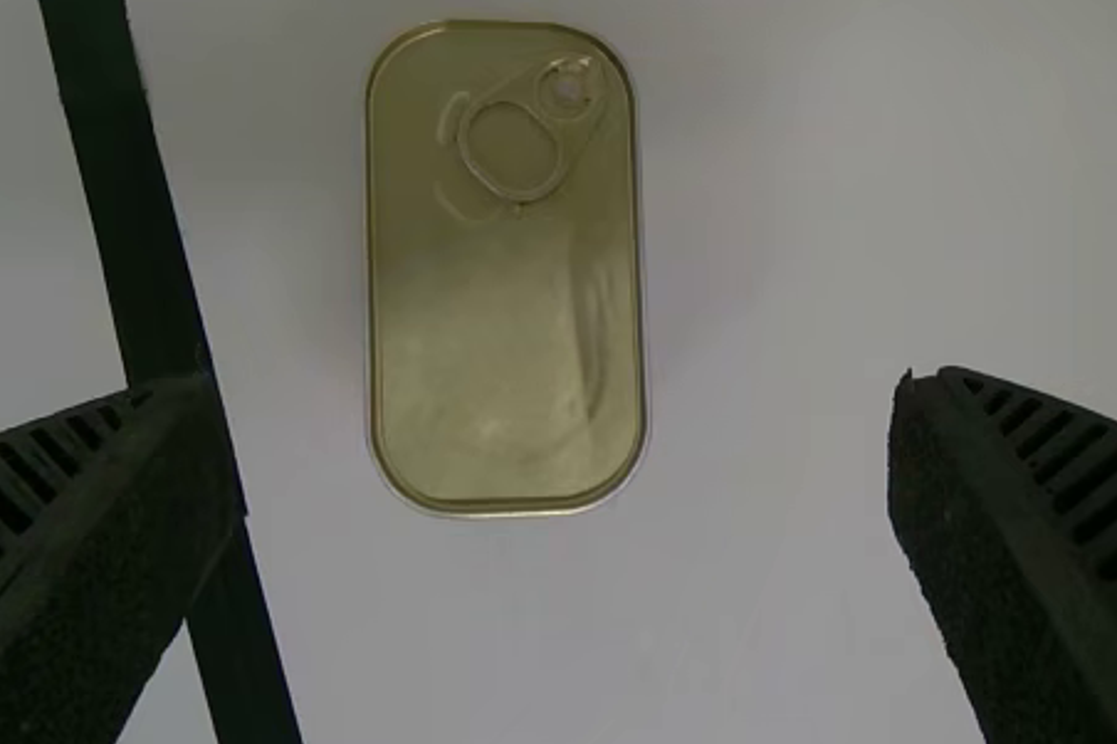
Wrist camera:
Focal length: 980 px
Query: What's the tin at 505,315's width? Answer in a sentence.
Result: The span of the tin at 505,315 from edge to edge is 55 millimeters.
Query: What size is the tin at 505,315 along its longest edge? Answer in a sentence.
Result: Measured end to end, the tin at 505,315 is approximately 100 millimeters.
